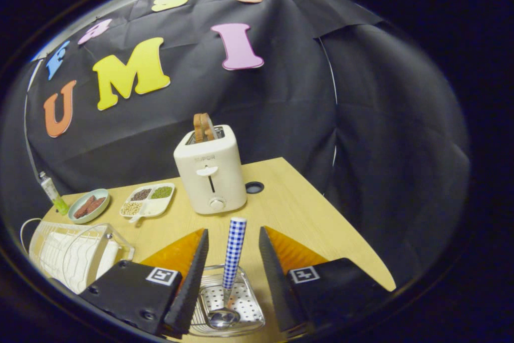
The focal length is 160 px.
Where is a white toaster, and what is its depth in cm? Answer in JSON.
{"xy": [208, 160], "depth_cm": 26.2}
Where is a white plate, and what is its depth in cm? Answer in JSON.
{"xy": [100, 192], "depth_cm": 46.9}
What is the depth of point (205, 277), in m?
0.182
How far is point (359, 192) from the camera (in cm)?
53.9
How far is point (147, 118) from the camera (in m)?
0.512
